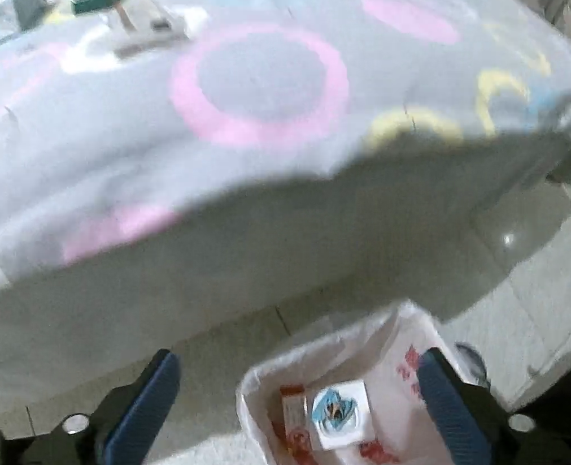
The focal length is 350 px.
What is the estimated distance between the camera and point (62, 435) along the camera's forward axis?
60mm

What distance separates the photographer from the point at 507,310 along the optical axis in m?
0.622

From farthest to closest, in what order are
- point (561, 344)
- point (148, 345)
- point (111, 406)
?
point (561, 344), point (148, 345), point (111, 406)

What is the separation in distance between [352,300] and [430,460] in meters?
0.330

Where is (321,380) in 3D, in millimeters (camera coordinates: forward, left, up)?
(457, -50, -209)

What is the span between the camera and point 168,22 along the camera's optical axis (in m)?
0.171

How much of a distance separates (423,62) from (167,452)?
579 millimetres

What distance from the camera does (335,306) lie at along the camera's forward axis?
593 mm

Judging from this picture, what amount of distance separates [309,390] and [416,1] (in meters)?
0.522

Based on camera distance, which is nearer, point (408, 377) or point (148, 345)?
point (148, 345)

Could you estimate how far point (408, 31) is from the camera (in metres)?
0.235

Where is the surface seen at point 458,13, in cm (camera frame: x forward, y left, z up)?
(30.4, -19.4, 25.6)

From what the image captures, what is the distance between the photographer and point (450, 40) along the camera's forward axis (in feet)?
0.800

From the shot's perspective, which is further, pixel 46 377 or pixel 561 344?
pixel 561 344

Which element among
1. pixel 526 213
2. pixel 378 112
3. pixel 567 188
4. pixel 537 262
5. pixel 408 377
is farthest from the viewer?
pixel 567 188

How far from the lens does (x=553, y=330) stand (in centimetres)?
60.5

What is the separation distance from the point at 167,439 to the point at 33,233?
0.457m

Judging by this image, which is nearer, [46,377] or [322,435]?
[46,377]

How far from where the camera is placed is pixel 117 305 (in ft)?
0.619

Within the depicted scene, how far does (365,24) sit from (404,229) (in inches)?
8.53

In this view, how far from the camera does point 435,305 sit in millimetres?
613

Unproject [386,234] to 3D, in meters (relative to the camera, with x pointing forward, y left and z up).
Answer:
(0.342, -0.102, -0.001)

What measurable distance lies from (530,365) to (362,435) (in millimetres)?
428
